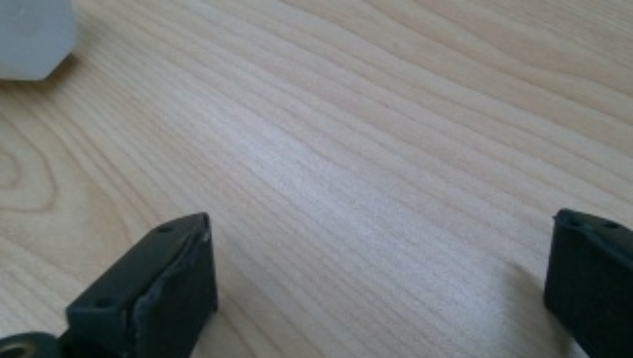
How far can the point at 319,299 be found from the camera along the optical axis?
10.4 cm

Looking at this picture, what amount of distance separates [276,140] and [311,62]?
0.032 metres

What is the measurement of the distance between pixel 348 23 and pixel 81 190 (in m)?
0.097

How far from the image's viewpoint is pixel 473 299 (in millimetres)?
102

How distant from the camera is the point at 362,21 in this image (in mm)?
153

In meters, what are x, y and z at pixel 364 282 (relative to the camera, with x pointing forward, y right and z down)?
(0.105, 0.012, 0.025)

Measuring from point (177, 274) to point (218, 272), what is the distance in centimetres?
3.7

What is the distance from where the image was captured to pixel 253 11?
158 millimetres

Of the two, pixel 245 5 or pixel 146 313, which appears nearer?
pixel 146 313

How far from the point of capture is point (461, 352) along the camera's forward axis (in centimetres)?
9.6

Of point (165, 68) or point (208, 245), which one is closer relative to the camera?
point (208, 245)

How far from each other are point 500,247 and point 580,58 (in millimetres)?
75

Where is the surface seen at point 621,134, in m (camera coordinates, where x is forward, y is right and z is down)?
(0.124, 0.088, -0.013)

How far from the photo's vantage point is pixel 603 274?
0.230 ft

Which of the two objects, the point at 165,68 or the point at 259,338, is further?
the point at 165,68

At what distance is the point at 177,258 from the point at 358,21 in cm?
10.9

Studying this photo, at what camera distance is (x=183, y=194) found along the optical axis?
12.0 centimetres

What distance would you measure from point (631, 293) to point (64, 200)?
0.420 ft

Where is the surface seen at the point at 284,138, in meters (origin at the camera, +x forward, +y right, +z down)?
(0.128, -0.009, -0.011)

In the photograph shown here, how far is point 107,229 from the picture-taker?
116 mm

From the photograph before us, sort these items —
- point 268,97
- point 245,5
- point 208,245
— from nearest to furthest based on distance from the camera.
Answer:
1. point 208,245
2. point 268,97
3. point 245,5

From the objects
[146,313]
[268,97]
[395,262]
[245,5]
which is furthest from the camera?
[245,5]

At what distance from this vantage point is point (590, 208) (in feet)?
0.371
